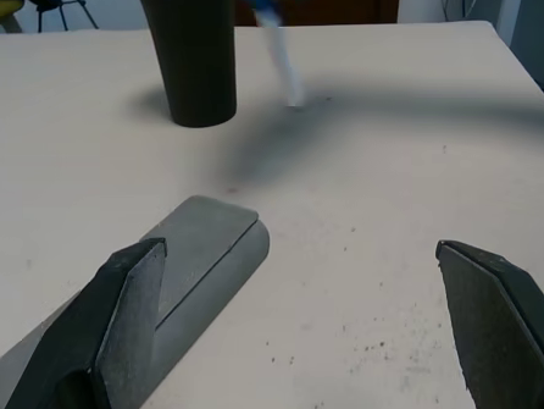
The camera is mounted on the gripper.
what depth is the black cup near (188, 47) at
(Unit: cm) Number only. 36.2
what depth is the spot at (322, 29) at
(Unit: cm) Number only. 63.2
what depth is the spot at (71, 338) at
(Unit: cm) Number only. 7.9
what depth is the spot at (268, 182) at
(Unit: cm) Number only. 33.3
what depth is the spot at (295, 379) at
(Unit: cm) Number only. 20.3
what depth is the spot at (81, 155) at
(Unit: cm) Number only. 38.3
